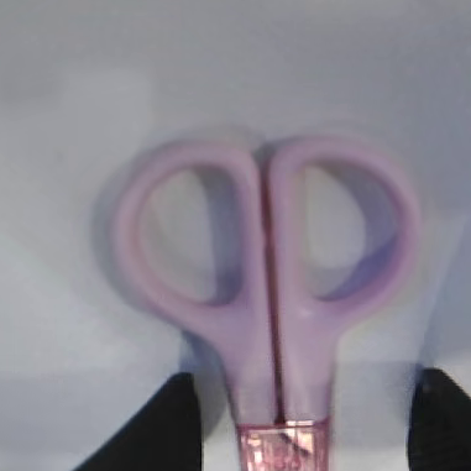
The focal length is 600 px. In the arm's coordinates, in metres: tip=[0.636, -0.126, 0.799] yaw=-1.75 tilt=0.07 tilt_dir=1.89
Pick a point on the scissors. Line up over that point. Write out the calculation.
Scissors: pixel (277, 303)
Spot straight below the gripper: (302, 388)
Gap right in the picture ≈ -0.004 m
Gap up in the picture ≈ 0.022 m
Picture right, in the arm's axes = (cos(yaw), sin(yaw)) = (cos(-1.75), sin(-1.75)) = (-0.178, -0.984)
Picture up, in the arm's axes = (-sin(yaw), cos(yaw)) = (0.984, -0.178)
Move = gap right · picture right + gap up · picture up = -0.004 · (-0.178, -0.984) + 0.022 · (0.984, -0.178) = (0.022, 0.000) m
New position = tip + move = (0.636, -0.126) + (0.022, 0.000) = (0.658, -0.126) m
Distance to move = √(0.022² + 0.000²) = 0.022 m
Lined up already (within 0.02 m)? 0.022 ≥ 0.02, so no
